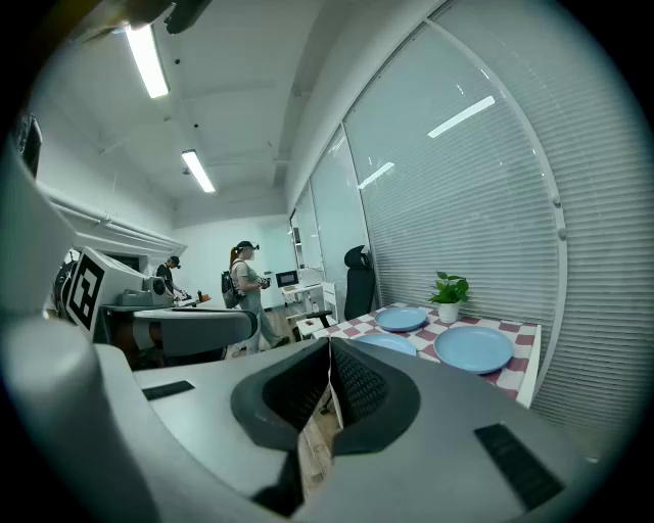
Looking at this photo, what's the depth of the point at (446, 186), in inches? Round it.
The depth is 23 inches.

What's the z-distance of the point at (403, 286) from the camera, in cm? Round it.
Around 97 centimetres.

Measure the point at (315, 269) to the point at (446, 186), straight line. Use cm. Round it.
Approximately 186 centimetres.

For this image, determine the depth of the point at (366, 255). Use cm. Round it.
I'd say 120 centimetres.

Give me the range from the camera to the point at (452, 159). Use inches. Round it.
Approximately 21 inches.

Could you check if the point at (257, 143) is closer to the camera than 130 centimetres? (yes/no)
No

